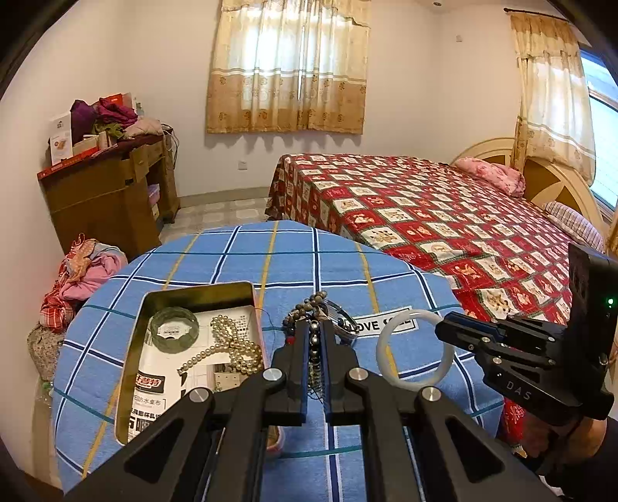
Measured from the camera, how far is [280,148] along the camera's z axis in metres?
2.06

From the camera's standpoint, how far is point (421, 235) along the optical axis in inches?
20.47

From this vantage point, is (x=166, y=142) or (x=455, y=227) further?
(x=166, y=142)

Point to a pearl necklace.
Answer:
(232,348)

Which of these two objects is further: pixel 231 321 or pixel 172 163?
pixel 172 163

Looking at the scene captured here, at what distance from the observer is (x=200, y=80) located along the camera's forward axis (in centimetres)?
140.2

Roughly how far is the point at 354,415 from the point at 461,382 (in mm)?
222

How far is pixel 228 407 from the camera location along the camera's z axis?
0.07 metres

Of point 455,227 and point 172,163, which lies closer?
point 455,227

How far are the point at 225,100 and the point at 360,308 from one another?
2.09 metres

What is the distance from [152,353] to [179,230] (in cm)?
175.5

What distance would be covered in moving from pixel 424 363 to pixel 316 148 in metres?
2.31

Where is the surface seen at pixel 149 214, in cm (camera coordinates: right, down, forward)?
(-96.8, -31.2, 115.2)

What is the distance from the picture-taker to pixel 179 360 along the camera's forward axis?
8.78 inches

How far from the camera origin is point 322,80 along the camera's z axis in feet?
5.49

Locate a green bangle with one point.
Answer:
(174, 331)

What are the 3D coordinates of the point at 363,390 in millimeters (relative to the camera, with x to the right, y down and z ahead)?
(17, 41, 71)

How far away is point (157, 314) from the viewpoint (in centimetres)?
25.7

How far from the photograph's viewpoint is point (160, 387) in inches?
7.61
